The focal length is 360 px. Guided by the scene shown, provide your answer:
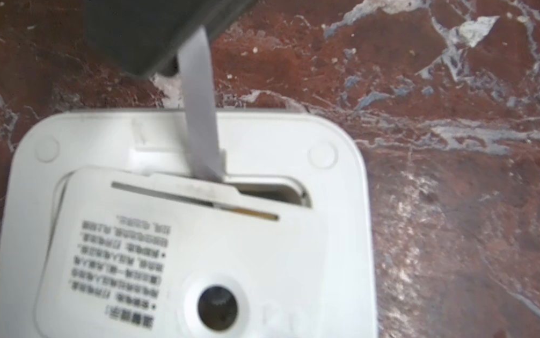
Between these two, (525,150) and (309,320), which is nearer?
(309,320)

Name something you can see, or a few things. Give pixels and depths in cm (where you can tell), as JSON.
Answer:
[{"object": "alarm", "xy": [183, 285], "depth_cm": 7.5}, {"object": "pale strip", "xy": [199, 101]}, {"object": "skewed cover plate", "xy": [242, 263], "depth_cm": 7.8}]

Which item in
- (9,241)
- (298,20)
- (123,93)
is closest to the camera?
(9,241)

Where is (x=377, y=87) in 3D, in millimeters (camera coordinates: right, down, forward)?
(37, -29, 151)

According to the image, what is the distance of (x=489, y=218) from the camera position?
146 millimetres

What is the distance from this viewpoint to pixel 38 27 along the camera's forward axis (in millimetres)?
130

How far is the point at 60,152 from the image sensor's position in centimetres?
7.8

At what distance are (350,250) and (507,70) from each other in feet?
0.378

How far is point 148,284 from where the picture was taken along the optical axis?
0.074 m

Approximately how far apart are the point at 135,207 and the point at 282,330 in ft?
0.126

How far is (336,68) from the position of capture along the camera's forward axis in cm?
15.0

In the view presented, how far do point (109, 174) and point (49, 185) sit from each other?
0.015 m

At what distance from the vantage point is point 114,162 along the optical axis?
0.080m

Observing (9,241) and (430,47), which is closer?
(9,241)

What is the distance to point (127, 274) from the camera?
7.4cm

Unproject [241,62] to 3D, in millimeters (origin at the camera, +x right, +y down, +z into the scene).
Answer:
(-12, -39, 143)

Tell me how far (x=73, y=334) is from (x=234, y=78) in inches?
3.97

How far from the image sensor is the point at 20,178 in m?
0.075
